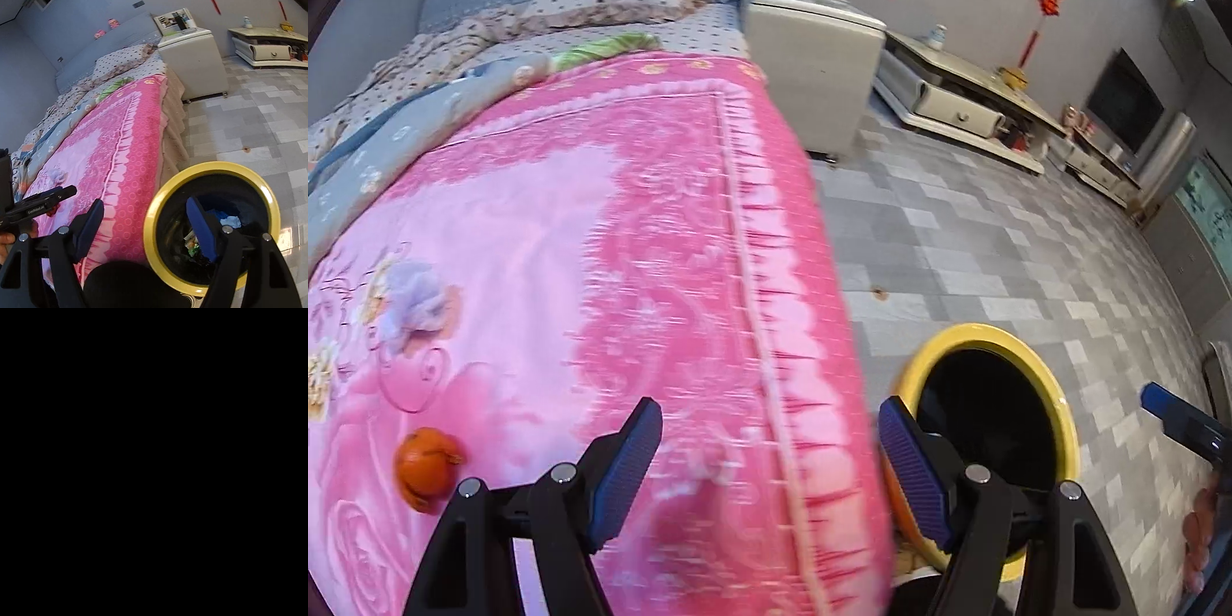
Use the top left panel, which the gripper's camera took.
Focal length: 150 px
Is the yellow-rimmed bin at (212,167) out past 0.6 m from the camera? (Y/N) N
Please determine whether the spot at (98,184) is closer to the camera than the spot at (196,158). (Y/N) Y
The spot at (244,137) or the spot at (23,105), farther from camera? the spot at (23,105)
Compared to the spot at (222,179), how much farther from the lens is the spot at (221,204)? 0.096 m
